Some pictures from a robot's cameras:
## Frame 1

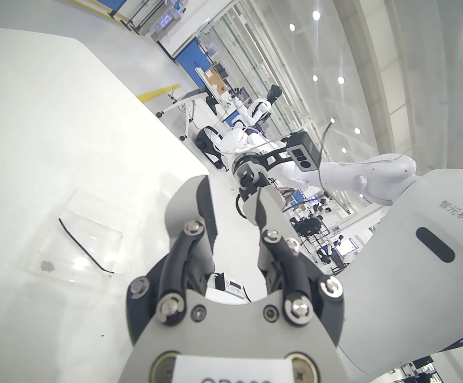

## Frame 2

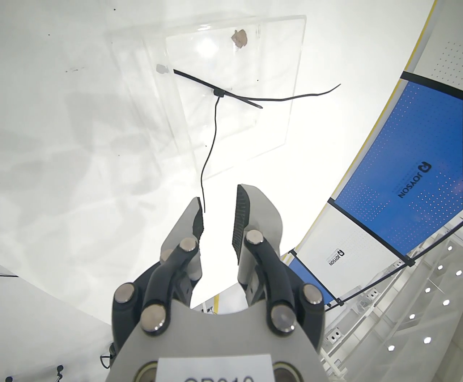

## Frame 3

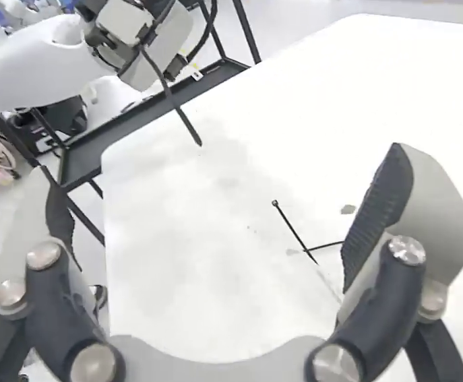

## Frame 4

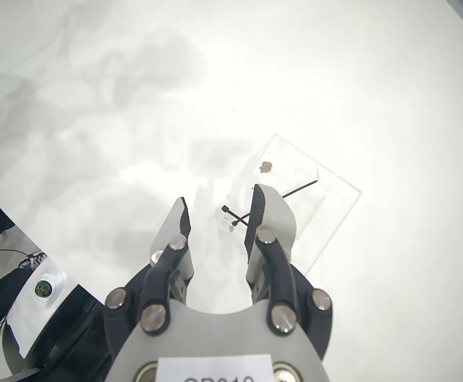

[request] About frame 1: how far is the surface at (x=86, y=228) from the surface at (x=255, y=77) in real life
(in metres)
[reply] 6.14
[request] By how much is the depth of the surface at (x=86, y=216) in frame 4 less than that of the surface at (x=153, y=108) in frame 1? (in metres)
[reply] 2.11
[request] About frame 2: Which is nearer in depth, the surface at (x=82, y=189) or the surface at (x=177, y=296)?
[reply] surface at (x=177, y=296)
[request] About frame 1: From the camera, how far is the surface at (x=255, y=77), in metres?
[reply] 5.19
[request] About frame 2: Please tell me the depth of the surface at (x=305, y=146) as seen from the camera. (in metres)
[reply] 0.28
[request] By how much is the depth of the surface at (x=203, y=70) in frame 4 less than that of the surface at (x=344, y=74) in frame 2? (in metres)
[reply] 0.03
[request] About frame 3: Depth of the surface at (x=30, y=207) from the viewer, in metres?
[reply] 0.10
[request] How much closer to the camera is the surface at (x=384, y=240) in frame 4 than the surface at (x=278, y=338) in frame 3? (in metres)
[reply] 0.06
